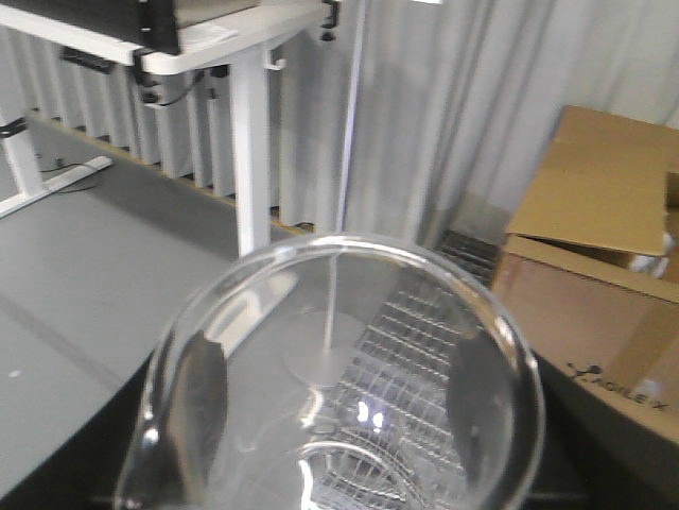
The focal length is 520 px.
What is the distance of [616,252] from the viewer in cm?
85.1

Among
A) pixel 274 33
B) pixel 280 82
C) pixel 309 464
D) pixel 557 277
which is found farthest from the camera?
pixel 280 82

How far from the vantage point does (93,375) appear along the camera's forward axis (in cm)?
137.9

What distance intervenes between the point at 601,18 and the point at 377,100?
587 mm

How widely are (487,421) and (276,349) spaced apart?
0.177ft

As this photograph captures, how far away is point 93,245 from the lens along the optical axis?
5.854 ft

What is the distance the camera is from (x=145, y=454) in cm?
8.6

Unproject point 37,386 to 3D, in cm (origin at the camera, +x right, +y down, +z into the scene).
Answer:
(-76.3, 37.3, 134.0)

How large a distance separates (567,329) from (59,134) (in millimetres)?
2280

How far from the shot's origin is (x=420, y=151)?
1474mm

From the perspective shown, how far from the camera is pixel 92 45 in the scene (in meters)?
0.931

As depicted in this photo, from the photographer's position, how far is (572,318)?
0.900 metres

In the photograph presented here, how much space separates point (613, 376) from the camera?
91.7cm

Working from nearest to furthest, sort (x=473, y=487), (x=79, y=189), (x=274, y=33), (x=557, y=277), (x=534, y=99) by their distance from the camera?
1. (x=473, y=487)
2. (x=557, y=277)
3. (x=274, y=33)
4. (x=534, y=99)
5. (x=79, y=189)

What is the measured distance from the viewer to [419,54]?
137.9cm

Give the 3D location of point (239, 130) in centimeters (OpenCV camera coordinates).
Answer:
(-22.8, -24.6, 119.3)

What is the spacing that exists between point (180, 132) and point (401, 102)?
3.067ft

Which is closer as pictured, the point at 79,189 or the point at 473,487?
the point at 473,487

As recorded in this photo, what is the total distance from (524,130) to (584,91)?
0.576ft

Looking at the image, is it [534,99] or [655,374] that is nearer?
[655,374]

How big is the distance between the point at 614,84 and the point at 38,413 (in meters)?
1.610

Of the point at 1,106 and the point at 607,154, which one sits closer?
the point at 607,154

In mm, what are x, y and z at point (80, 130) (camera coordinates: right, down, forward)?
(-1167, -487, 2381)
